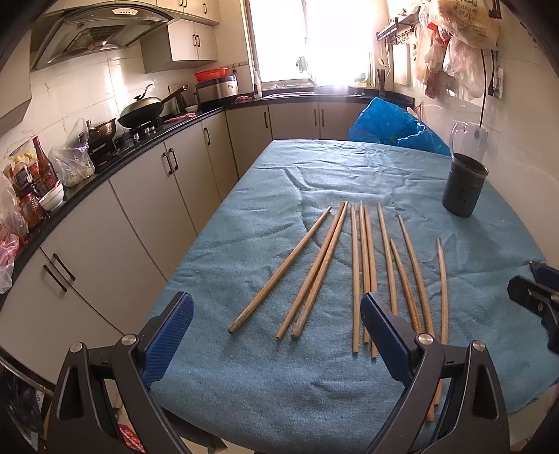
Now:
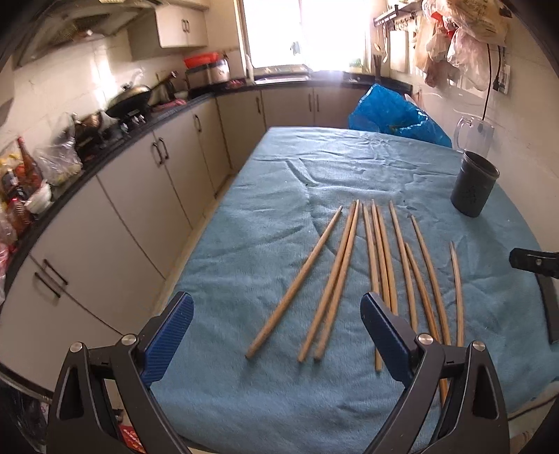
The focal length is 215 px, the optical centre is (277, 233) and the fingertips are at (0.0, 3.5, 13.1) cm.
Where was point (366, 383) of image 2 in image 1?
[342, 364]
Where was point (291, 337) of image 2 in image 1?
[272, 317]
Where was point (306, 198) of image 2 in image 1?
[299, 200]
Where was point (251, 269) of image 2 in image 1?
[242, 258]
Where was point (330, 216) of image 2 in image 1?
[318, 215]
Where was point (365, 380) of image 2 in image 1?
[341, 360]
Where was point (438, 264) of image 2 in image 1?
[423, 258]
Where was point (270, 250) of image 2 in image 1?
[260, 243]
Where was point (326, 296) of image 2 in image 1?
[307, 282]
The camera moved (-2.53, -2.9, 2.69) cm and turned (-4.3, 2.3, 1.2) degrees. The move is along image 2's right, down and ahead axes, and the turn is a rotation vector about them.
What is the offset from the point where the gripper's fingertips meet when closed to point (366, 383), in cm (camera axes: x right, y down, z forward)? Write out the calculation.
Same point in image 1: (342, 364)
Lens distortion: too large to triangulate
Depth ≈ 14.4 cm
Right of the camera ≈ 7.9 cm
Down from the camera ≈ 13.4 cm
From the fingertips = (right, down, depth) - fingertips = (7.9, 13.4, 14.4) - (0.0, 3.5, 13.1) = (7.9, 9.9, 1.3) cm
Between the fingers? no
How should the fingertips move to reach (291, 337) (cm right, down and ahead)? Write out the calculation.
Same point in image 1: (272, 317)
Lens distortion: too large to triangulate
Depth ≈ 18.7 cm
Right of the camera ≈ 1.3 cm
Down from the camera ≈ 9.9 cm
From the fingertips = (right, down, depth) - fingertips = (1.3, 9.9, 18.7) - (0.0, 3.5, 13.1) = (1.3, 6.4, 5.6) cm
Between the fingers? no
